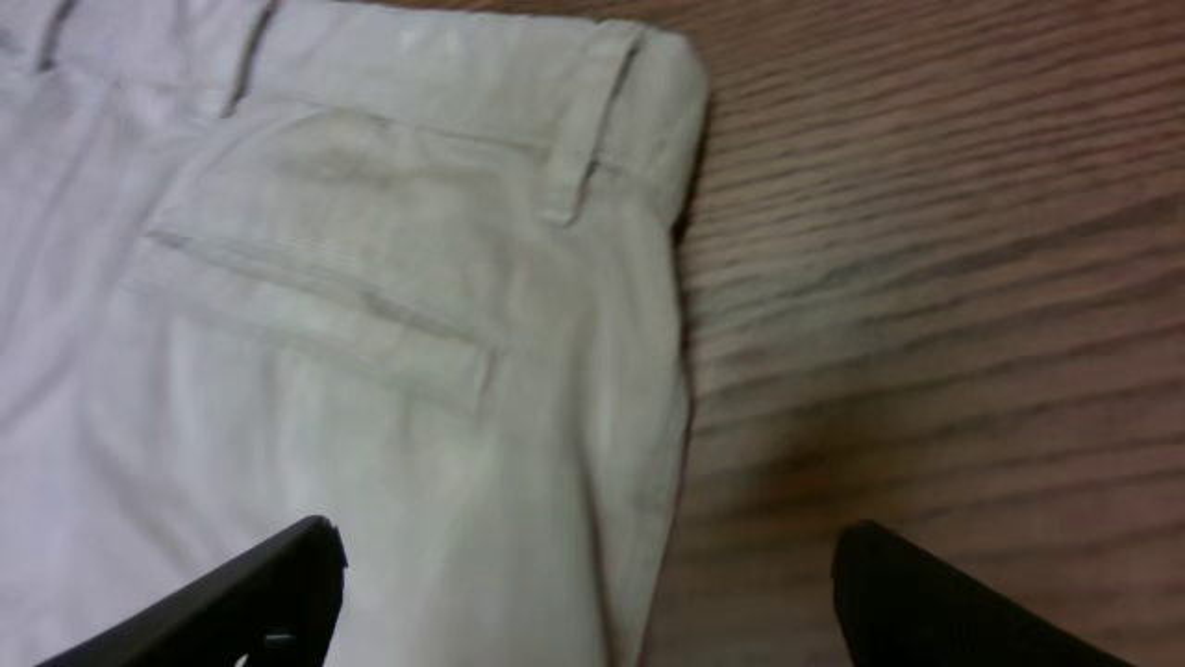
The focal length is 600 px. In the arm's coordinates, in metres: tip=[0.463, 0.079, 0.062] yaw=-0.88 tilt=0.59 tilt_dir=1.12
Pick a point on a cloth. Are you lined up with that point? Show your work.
Cloth: pixel (343, 195)
Spot straight below the gripper: (653, 488)
Error right in the picture ≈ -0.101 m
Error up in the picture ≈ 0.088 m
Picture right, in the arm's axes = (cos(yaw), sin(yaw)) = (cos(-0.88), sin(-0.88)) = (0.637, -0.771)
Picture up, in the arm's axes = (-sin(yaw), cos(yaw)) = (0.771, 0.637)
Move = error right × picture right + error up × picture up = -0.101 × (0.637, -0.771) + 0.088 × (0.771, 0.637) = (0.004, 0.134) m
Goal = tip + move = (0.463, 0.079) + (0.004, 0.134) = (0.467, 0.213) m
Distance to move = √(0.004² + 0.134²) = 0.134 m
Lined up (within 0.02 m)? 0.134 ≥ 0.02, so no
